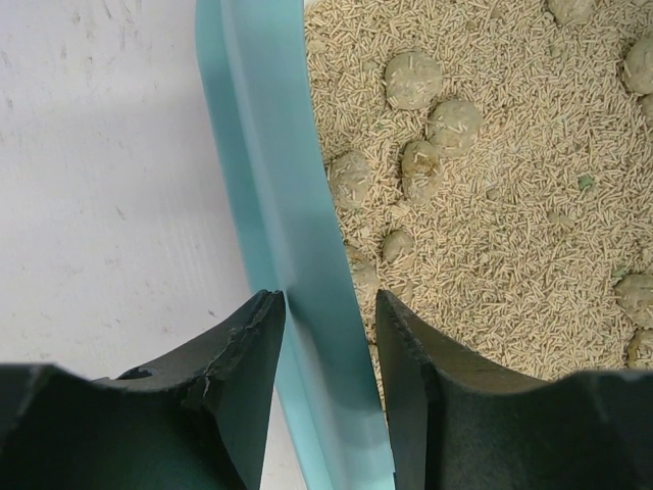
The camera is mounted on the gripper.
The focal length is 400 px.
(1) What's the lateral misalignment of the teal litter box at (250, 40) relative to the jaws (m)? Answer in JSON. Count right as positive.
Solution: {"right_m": -0.021}
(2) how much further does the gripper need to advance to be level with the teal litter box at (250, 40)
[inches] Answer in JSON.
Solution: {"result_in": 1.2}
